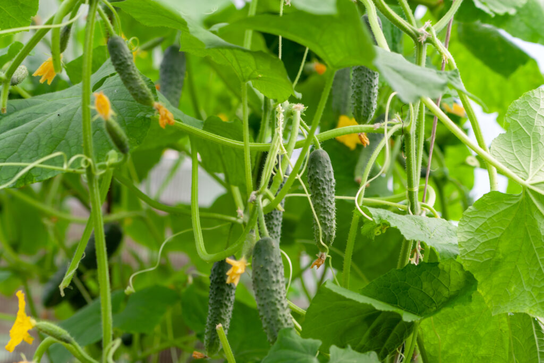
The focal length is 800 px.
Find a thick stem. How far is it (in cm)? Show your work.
Pixel: (306, 143)
Endpoints: (267, 212), (334, 70)
Span in pixels = sqrt((334 - 267)**2 + (212 - 70)**2) = 157 px
True span ~ 12.4 cm
Distance = focal length * true span / span in pixels = 800 * 12.4 / 157 = 63.2 cm
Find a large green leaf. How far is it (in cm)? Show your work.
Pixel: (385, 307)
Endpoints: (302, 335), (473, 277)
Span in pixels = sqrt((473 - 302)**2 + (335 - 277)**2) = 181 px
True span ~ 15.9 cm
Distance = focal length * true span / span in pixels = 800 * 15.9 / 181 = 70.3 cm
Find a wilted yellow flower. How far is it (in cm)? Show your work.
Pixel: (20, 326)
Endpoints: (13, 351), (24, 294)
Span in pixels = sqrt((24 - 13)**2 + (351 - 294)**2) = 58 px
True span ~ 4.4 cm
Distance = focal length * true span / span in pixels = 800 * 4.4 / 58 = 60.7 cm
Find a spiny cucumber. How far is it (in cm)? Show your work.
Pixel: (364, 87)
Endpoints: (362, 123), (366, 15)
Span in pixels = sqrt((366 - 362)**2 + (123 - 15)**2) = 108 px
True span ~ 9.8 cm
Distance = focal length * true span / span in pixels = 800 * 9.8 / 108 = 72.6 cm
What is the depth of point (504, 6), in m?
0.868
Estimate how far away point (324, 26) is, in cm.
56.8
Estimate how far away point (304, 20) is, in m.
0.567
